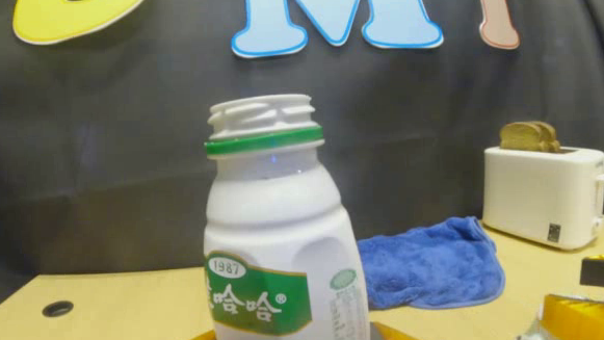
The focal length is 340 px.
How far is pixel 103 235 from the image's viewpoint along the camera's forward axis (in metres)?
0.48

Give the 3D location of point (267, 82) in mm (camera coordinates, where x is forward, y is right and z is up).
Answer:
(505, -54, 159)

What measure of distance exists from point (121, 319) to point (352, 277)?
1.349 ft

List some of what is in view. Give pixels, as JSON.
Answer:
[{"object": "white water bottle", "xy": [284, 272]}]

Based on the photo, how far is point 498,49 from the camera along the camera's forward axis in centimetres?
57.8

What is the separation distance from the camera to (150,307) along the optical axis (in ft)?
1.29

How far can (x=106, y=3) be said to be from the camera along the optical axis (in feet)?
1.42

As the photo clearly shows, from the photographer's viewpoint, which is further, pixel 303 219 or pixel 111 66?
pixel 111 66

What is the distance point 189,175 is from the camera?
0.49 metres

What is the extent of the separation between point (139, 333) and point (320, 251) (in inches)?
14.64

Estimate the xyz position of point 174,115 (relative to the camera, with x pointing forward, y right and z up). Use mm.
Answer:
(484, -201, 99)

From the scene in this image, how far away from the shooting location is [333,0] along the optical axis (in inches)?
20.02

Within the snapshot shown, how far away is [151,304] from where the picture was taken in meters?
0.40

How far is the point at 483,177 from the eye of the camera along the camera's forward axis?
586 millimetres

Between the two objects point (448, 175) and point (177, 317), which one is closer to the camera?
point (177, 317)

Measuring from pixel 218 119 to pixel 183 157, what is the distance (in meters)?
0.42
